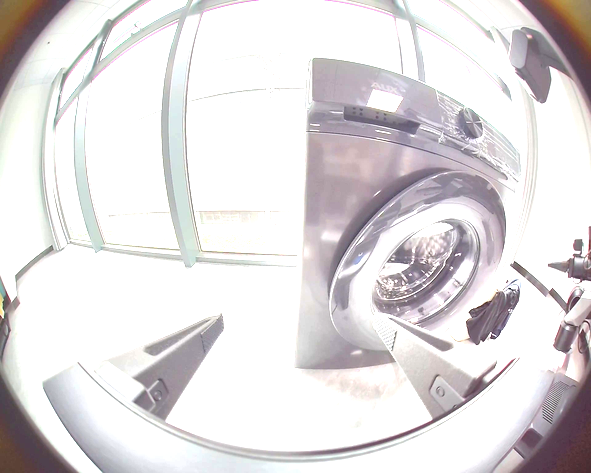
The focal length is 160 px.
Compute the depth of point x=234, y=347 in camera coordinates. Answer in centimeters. 56.1 centimetres
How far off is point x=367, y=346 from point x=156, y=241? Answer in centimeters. 160.7 centimetres
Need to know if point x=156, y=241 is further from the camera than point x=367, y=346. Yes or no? yes
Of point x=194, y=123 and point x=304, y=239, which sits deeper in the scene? point x=194, y=123
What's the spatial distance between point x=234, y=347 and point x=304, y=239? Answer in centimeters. 60.4 centimetres
